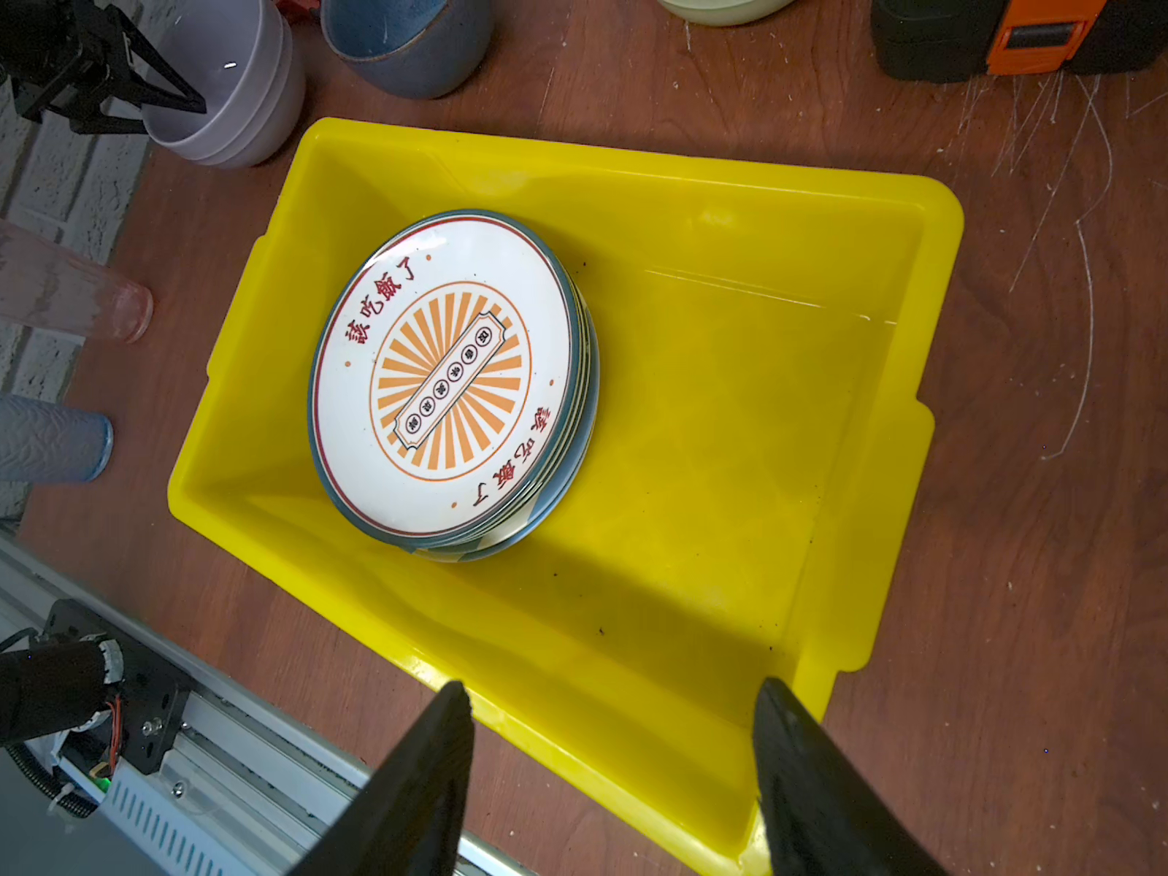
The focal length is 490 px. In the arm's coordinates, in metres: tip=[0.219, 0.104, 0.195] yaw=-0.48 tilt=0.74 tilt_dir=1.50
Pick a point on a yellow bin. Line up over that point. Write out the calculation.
Yellow bin: pixel (700, 576)
Where the gripper would land: (722, 593)
Error right in the image ≈ -0.011 m
Error up in the image ≈ 0.009 m
Image right, in the arm's axes = (cos(yaw), sin(yaw)) = (cos(-0.48), sin(-0.48)) = (0.887, -0.462)
Image up, in the arm's axes = (-sin(yaw), cos(yaw)) = (0.462, 0.887)
Move = error right * image right + error up * image up = -0.011 * (0.887, -0.462) + 0.009 * (0.462, 0.887) = (-0.006, 0.013) m
New position = tip + move = (0.219, 0.104) + (-0.006, 0.013) = (0.213, 0.117) m
Length of the move = sqrt((-0.006)^2 + 0.013^2) = 0.014 m
Lined up before moving (within 0.02 m)? 0.014 < 0.02, so yes
